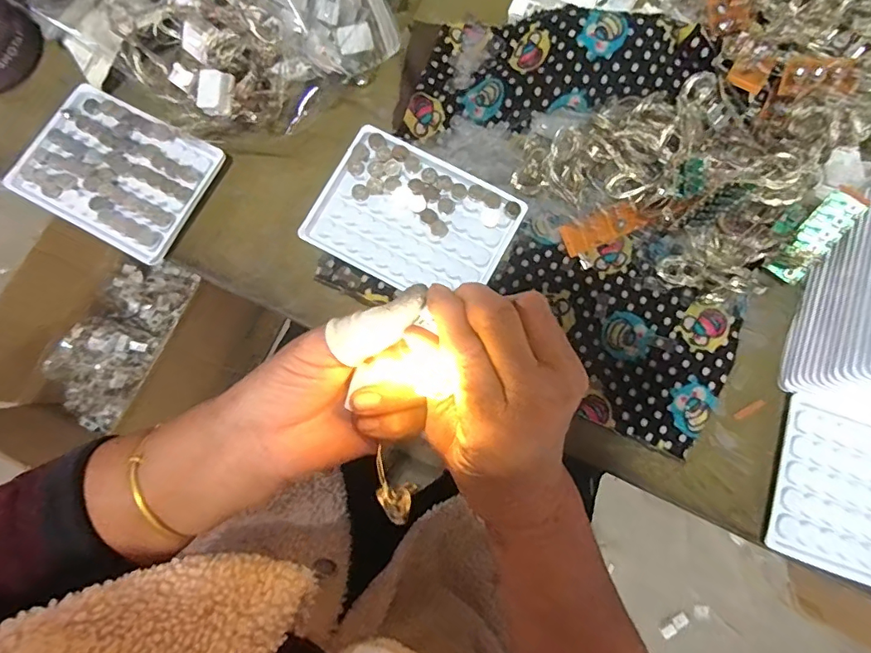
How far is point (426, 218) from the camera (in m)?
0.338
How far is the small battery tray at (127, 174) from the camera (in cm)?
36.2
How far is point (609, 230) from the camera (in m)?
0.335
